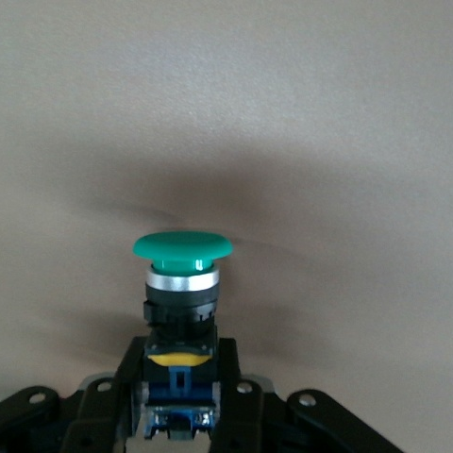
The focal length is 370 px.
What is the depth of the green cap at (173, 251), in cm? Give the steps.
Physical size ≈ 3.9 cm
Edge pixels: (133, 251), (231, 251)
Size in the image = 231 − 133 = 98 px
Depth = focal length × physical size ÷ size in the image = 370 × 3.9 ÷ 98 = 14.7 cm
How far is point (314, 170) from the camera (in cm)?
16.1
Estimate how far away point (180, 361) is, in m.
0.128
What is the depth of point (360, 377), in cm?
18.1
